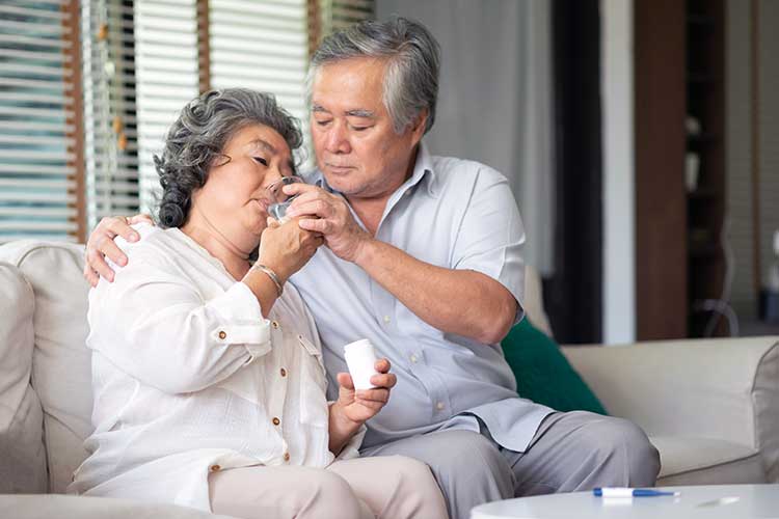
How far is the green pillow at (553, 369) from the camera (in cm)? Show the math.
Endpoints: (524, 316), (598, 414)
Real size ~ 29.3 cm
Size in the image = sqrt((598 - 524)**2 + (414 - 316)**2) = 123 px
Focal length ~ 1070 px
Depth = focal length * real size / size in the image = 1070 * 29.3 / 123 = 254.9 cm
